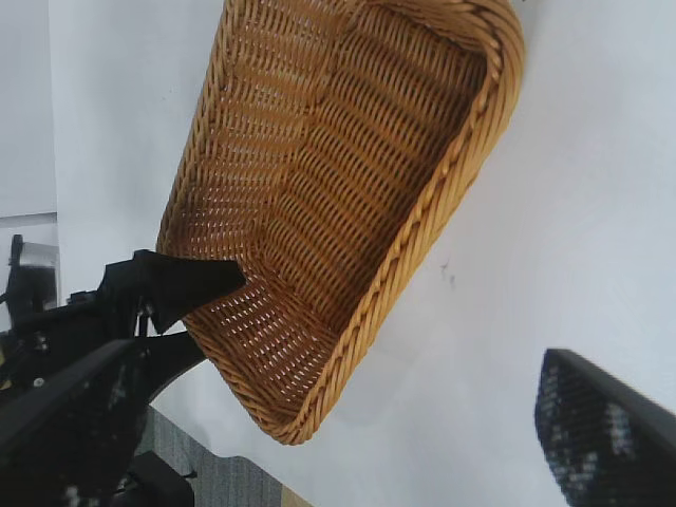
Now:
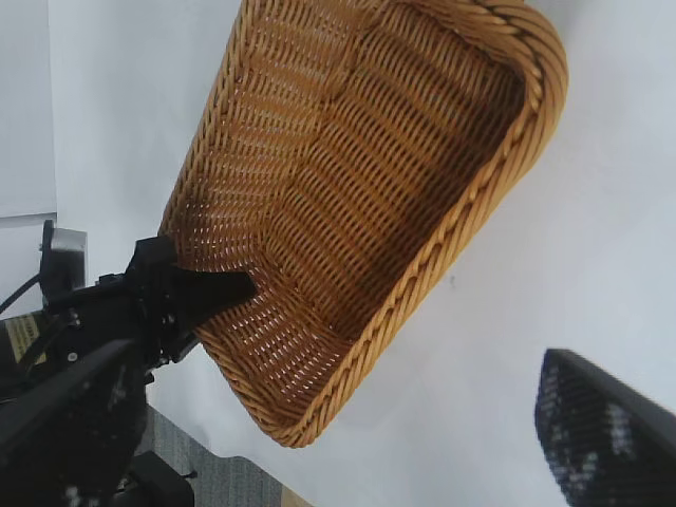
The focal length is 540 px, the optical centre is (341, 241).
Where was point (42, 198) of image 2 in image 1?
[42, 198]
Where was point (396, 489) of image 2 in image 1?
[394, 487]
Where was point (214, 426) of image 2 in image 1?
[214, 426]
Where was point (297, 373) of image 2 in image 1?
[296, 374]
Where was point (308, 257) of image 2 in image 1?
[304, 260]
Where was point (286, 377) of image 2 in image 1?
[286, 378]
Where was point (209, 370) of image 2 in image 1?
[210, 373]
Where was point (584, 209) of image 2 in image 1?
[577, 210]
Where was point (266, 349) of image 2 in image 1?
[266, 351]
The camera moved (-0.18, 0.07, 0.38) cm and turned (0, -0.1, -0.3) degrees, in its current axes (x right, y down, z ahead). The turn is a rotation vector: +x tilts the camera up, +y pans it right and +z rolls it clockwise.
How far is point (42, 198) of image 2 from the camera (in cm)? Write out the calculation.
Match in image 1: (42, 198)
Lens distortion: small
Without the rotation = (42, 198) rotated by (0, 0.1, 0.3) degrees = (43, 196)
Parallax in y = 196 − 198 = -2 px, too small to triangulate
Depth by eye ≈ 68.7 cm
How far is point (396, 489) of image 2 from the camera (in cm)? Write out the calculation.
Match in image 1: (394, 487)
Lens distortion: small
Without the rotation = (394, 487) rotated by (0, 0.1, 0.3) degrees = (394, 487)
Parallax in x = 394 − 396 = -2 px, too small to triangulate
Depth by eye ≈ 38.2 cm
